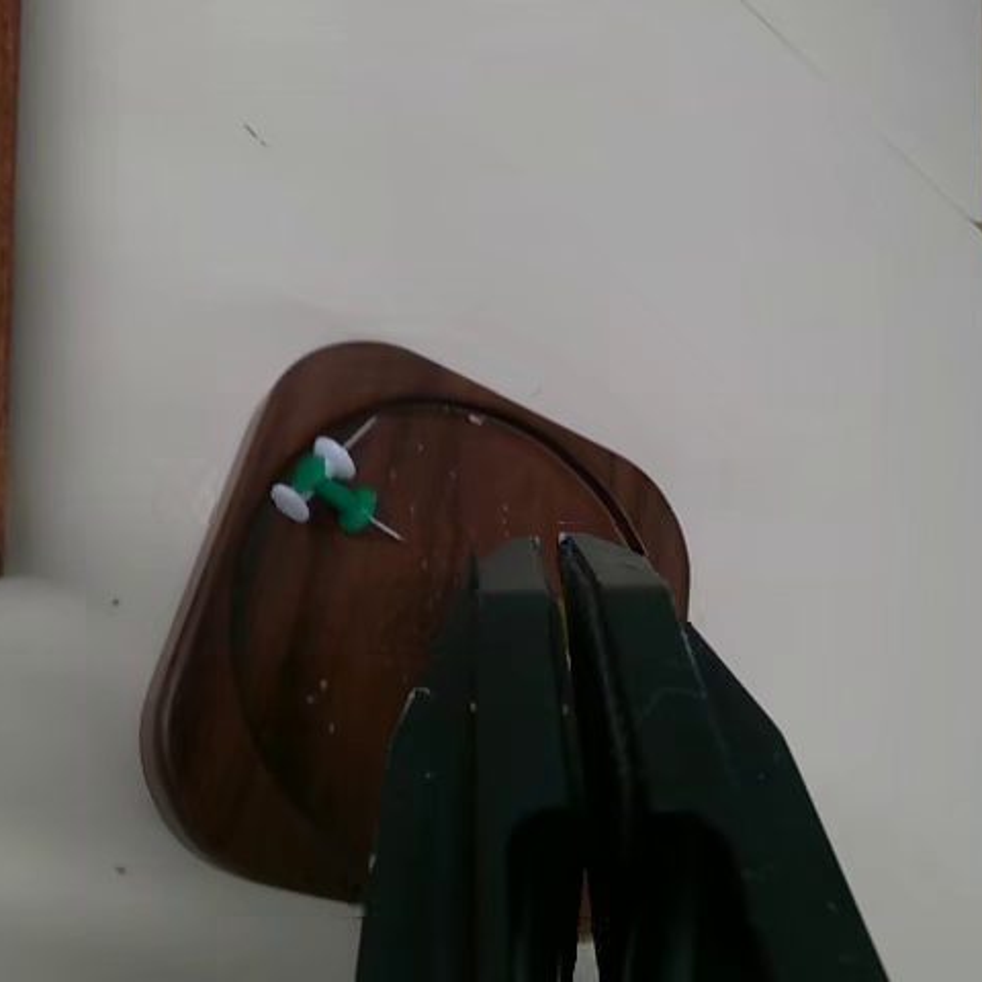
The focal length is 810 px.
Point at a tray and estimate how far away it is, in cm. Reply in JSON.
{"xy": [242, 696], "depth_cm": 11.7}
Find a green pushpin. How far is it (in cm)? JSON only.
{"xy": [340, 500], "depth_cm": 13.3}
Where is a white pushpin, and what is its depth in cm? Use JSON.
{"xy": [293, 502], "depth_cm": 12.8}
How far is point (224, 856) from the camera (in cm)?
11.0
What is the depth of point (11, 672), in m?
0.107
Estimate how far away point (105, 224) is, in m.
0.135
